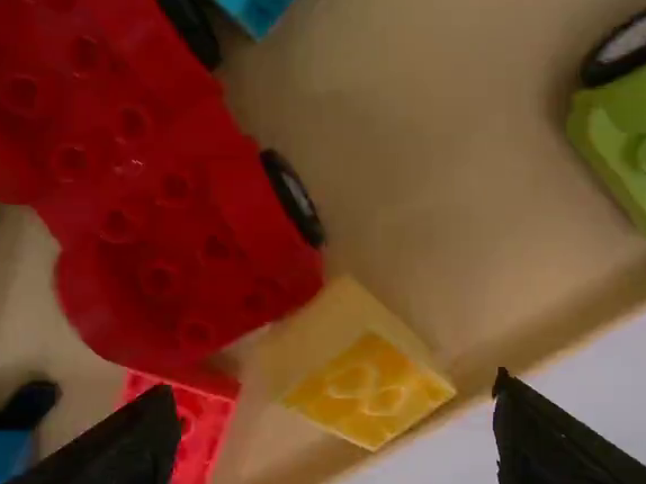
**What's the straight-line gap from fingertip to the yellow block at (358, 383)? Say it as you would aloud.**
Two centimetres

